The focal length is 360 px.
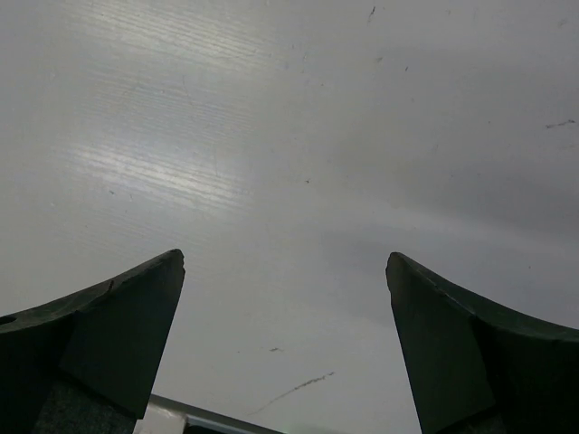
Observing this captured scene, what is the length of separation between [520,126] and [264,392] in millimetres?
309

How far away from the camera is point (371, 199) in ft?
0.89

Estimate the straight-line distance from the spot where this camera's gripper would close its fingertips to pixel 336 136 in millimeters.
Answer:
140

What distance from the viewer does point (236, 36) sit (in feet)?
0.82

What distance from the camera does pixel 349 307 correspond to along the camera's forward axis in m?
0.30

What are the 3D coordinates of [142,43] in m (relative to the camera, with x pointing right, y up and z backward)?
(-0.113, 0.125, -0.258)

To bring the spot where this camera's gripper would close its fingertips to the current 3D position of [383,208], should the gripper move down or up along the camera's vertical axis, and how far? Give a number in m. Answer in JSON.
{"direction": "up", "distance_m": 0.024}

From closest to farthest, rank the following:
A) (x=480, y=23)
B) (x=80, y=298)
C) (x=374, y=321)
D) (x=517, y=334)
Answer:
(x=517, y=334) → (x=80, y=298) → (x=480, y=23) → (x=374, y=321)

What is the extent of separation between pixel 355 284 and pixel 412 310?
18.0 cm

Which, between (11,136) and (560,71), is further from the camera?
(11,136)

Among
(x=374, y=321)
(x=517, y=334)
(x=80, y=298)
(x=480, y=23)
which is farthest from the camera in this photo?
(x=374, y=321)

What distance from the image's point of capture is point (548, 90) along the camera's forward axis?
0.24m

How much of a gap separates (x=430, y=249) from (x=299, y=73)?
165 millimetres

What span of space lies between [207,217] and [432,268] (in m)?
0.19

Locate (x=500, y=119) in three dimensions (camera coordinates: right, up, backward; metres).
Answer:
(0.142, 0.067, -0.246)

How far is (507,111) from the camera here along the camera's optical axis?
0.800ft

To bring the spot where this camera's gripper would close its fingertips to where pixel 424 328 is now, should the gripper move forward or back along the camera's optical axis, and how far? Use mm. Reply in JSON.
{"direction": "back", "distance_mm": 45}

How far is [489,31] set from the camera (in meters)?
0.23

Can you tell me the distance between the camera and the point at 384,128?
0.841 ft

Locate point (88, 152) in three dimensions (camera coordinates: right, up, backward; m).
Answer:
(-0.169, 0.051, -0.286)

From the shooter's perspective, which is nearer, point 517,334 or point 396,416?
point 517,334

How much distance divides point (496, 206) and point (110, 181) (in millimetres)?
303

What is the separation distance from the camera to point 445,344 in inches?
3.53

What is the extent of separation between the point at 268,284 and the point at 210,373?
11.4 cm

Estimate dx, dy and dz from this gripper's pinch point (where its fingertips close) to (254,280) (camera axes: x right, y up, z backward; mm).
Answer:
(-31, -37, -153)

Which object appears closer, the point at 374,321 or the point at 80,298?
the point at 80,298

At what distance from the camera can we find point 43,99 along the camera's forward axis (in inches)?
10.93
